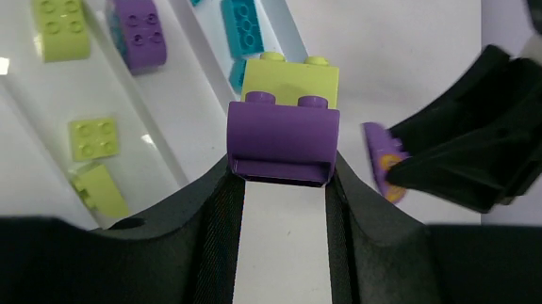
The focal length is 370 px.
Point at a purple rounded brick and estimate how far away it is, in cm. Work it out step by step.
Pixel: (139, 32)
Endpoints: (114, 40), (161, 26)
Size in the image = √((161 - 114)² + (40 - 26)²) = 49 px
Actual size ≈ 4.2 cm
Depth = focal length × actual size / size in the image = 370 × 4.2 / 49 = 31.7 cm
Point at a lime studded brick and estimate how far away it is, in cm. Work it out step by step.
Pixel: (290, 79)
Endpoints: (245, 75), (337, 84)
Size in the image = √((337 - 245)² + (84 - 75)²) = 92 px
Actual size ≈ 3.0 cm
Depth = focal length × actual size / size in the image = 370 × 3.0 / 92 = 12.1 cm
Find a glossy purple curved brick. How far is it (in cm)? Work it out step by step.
Pixel: (283, 138)
Endpoints: (227, 135), (337, 143)
Size in the image = √((337 - 227)² + (143 - 135)²) = 110 px
Actual size ≈ 3.1 cm
Depth = focal length × actual size / size in the image = 370 × 3.1 / 110 = 10.4 cm
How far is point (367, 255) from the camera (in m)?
0.066
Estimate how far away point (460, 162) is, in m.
0.253
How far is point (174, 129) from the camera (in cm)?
36.3
